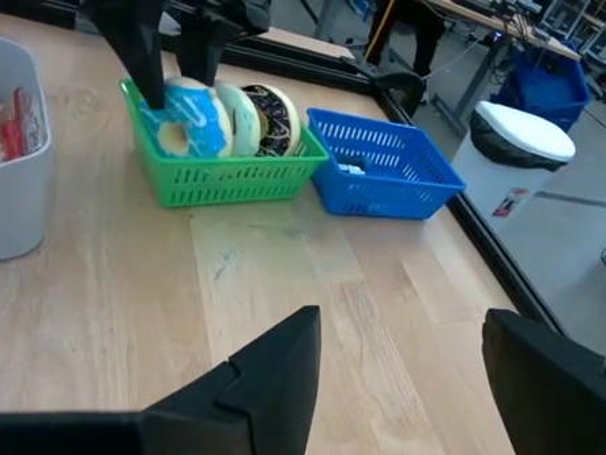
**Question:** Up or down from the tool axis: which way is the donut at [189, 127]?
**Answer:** It's up.

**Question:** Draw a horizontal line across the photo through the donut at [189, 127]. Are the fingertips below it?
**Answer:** Yes.

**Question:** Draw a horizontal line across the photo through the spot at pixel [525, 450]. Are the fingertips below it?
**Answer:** No.

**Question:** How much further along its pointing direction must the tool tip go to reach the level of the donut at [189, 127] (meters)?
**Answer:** About 0.246 meters, forward only.

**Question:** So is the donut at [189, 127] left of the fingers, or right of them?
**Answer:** Left!

